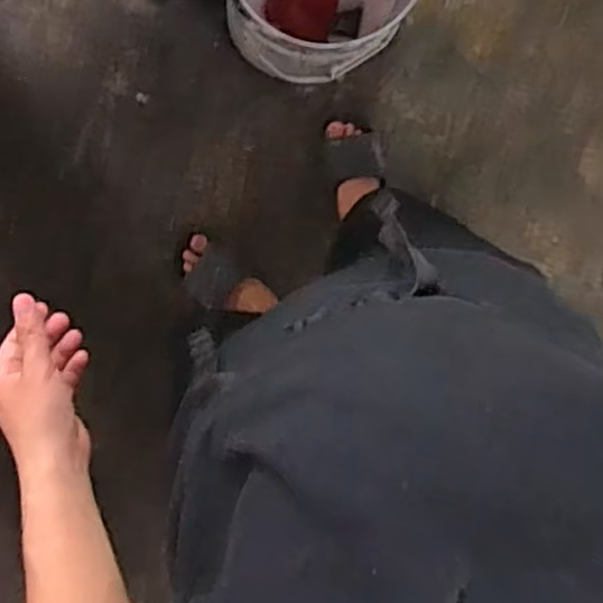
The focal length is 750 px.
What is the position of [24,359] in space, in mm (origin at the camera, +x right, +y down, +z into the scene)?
(-221, 45, 590)

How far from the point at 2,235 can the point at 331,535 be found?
3.838ft

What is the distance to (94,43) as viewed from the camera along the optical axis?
4.387 feet

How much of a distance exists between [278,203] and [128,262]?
1.033ft

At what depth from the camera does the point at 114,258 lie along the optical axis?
144.1 cm

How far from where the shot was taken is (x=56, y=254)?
4.602 feet

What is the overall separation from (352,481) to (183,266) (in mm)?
1019

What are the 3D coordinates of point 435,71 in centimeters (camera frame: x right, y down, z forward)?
(25.6, -44.6, 143.4)

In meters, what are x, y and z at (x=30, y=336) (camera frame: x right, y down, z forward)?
(-0.217, 0.028, 0.591)

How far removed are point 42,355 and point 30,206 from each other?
868mm

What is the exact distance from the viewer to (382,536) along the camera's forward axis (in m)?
0.377

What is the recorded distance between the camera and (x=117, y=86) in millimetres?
1365

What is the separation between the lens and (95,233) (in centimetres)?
142.4

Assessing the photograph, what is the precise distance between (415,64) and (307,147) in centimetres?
26.4

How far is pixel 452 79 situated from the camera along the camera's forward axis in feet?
4.734

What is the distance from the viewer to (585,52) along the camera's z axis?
147.5 centimetres

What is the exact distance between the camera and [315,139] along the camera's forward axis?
140.2 centimetres
